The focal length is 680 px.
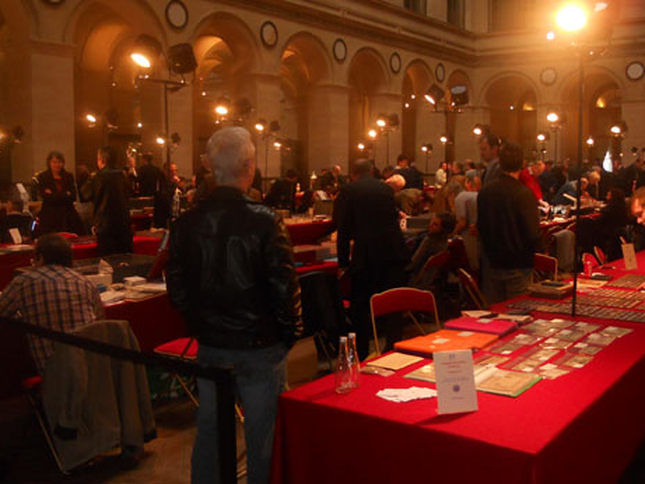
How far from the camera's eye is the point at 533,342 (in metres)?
3.62

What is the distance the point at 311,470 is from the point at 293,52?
1909 centimetres

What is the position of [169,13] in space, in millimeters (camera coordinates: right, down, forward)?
(-3258, -4891, 14442)

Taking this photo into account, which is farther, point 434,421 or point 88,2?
point 88,2

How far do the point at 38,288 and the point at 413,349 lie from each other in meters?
2.16

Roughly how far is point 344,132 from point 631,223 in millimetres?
11402

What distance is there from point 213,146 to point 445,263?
16.0ft

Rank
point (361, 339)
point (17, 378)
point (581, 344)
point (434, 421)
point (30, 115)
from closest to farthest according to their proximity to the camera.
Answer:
point (434, 421)
point (581, 344)
point (17, 378)
point (361, 339)
point (30, 115)

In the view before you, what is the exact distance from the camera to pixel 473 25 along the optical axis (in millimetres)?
25115

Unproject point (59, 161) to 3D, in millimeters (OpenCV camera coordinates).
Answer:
(-3326, -1025, 8712)

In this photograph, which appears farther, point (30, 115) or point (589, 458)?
point (30, 115)

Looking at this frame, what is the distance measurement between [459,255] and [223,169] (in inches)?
207

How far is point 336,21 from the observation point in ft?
61.4

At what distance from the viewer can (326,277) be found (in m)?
5.44

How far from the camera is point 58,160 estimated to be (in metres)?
8.66

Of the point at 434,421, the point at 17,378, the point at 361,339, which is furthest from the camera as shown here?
the point at 361,339

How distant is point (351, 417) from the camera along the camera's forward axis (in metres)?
2.62

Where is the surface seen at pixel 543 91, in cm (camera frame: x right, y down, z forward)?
(797, -542, 2414)

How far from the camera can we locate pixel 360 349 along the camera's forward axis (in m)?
5.93

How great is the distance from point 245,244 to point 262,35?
48.4 feet

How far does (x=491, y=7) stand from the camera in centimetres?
2516

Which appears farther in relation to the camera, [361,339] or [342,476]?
[361,339]

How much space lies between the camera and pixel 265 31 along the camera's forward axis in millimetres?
16646
